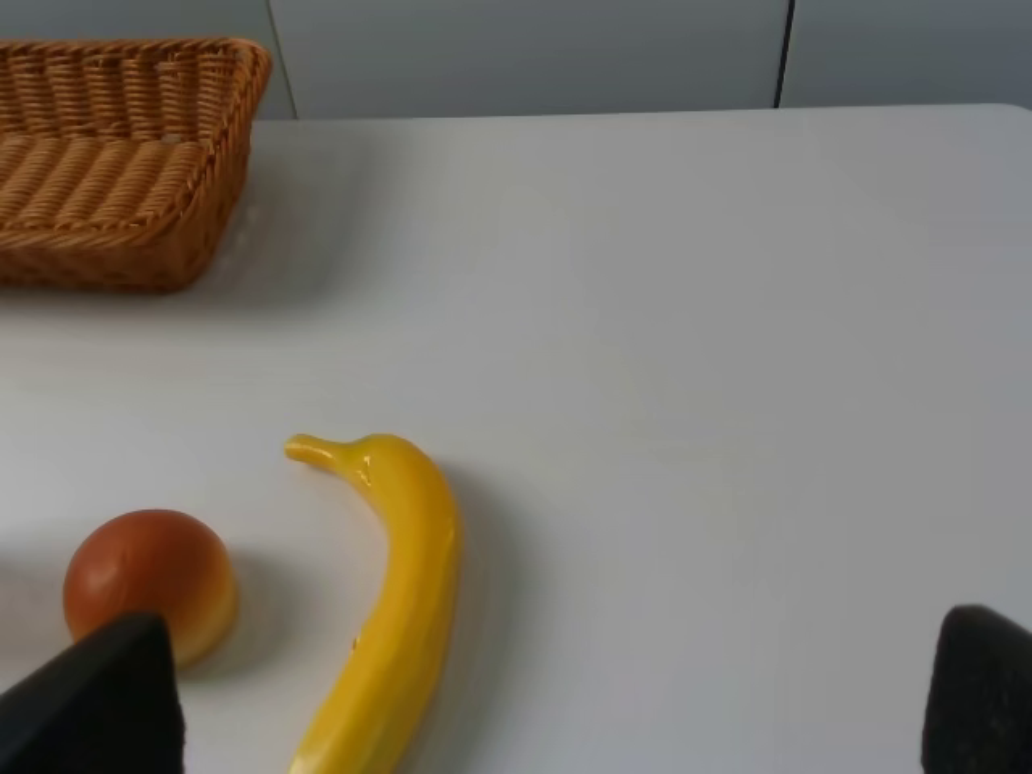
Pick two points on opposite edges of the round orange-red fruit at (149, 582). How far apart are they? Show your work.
Physical size ~ 6.6 cm
Edge pixels: (72, 562), (237, 605)
Size in the image = sqrt((237 - 72)**2 + (605 - 562)**2) = 171 px
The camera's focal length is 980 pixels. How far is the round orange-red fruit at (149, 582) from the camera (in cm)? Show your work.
Distance from the camera = focal length * physical size / size in the image = 980 * 6.6 / 171 = 37.8 cm
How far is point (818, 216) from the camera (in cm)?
58.5
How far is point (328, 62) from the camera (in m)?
0.812
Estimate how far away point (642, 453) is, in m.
0.470
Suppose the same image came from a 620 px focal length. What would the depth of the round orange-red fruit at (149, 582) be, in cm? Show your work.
Distance from the camera = focal length * physical size / size in the image = 620 * 6.6 / 171 = 23.9 cm
